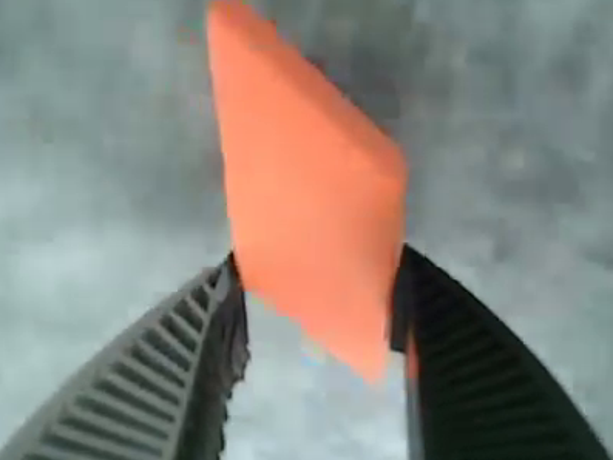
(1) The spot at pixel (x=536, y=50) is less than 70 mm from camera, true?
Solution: no
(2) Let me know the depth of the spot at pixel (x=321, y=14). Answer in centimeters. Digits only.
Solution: 10
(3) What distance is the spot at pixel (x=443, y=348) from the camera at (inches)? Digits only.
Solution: 4
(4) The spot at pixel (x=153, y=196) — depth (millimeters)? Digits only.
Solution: 117
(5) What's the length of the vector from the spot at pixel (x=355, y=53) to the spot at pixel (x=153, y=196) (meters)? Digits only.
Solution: 0.04
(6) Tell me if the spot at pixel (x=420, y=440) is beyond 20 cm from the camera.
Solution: no
